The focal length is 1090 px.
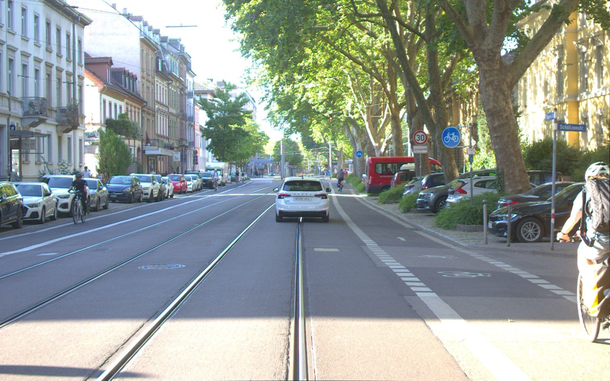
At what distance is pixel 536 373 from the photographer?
8440 millimetres

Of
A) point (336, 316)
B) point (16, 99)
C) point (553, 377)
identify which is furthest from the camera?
point (16, 99)

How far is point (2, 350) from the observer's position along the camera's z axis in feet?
31.5

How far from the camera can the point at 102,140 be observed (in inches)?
3028

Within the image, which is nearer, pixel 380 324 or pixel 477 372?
pixel 477 372

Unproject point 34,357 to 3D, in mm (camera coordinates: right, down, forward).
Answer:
(-2247, 1427, 9121)

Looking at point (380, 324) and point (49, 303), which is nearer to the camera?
point (380, 324)

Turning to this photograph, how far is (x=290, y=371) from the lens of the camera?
27.5 ft

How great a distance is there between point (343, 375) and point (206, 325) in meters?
3.14

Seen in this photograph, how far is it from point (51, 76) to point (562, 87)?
33.2m

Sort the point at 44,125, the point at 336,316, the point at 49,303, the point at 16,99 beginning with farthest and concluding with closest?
the point at 44,125 → the point at 16,99 → the point at 49,303 → the point at 336,316

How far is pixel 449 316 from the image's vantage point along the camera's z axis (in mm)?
11768

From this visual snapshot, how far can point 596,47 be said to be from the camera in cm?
6302

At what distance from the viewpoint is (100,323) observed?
11255 millimetres

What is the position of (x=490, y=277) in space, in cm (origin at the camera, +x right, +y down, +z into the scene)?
(284, 136, 1649)

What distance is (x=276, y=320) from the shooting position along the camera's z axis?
1139 cm

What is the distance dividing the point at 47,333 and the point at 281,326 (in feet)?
7.52

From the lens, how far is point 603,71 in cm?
6216

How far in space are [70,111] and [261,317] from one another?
60.7m

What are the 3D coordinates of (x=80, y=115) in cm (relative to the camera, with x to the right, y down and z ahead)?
(-1408, -445, 6881)

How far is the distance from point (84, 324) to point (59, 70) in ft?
189

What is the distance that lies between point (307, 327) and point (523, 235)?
15229mm

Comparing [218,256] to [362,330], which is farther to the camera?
[218,256]
